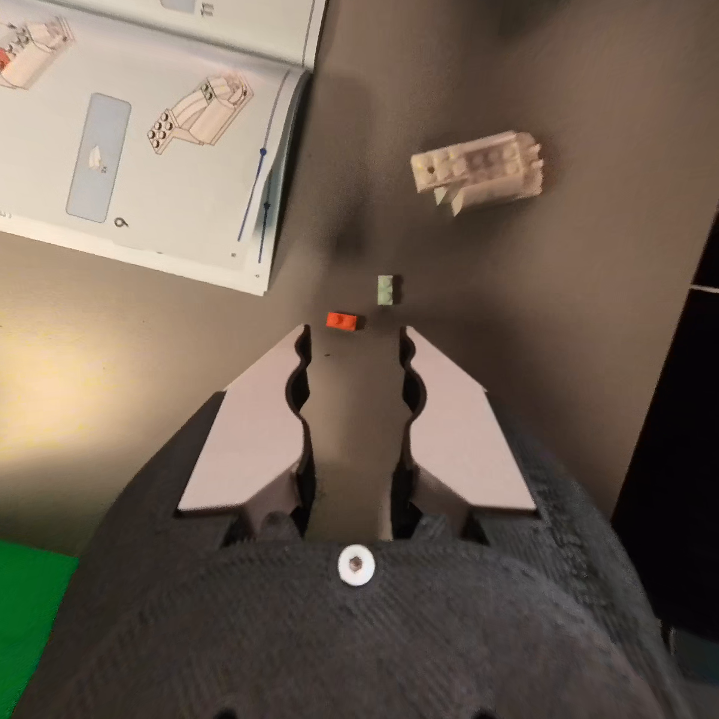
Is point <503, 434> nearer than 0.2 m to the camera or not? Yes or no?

Yes

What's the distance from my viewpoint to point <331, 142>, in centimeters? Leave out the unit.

16.8

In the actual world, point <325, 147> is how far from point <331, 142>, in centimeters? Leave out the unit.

0.4

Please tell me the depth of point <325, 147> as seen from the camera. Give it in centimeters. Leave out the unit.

16.8

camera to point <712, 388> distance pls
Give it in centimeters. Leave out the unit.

16.9

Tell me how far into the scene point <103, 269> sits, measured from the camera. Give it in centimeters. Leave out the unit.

16.9

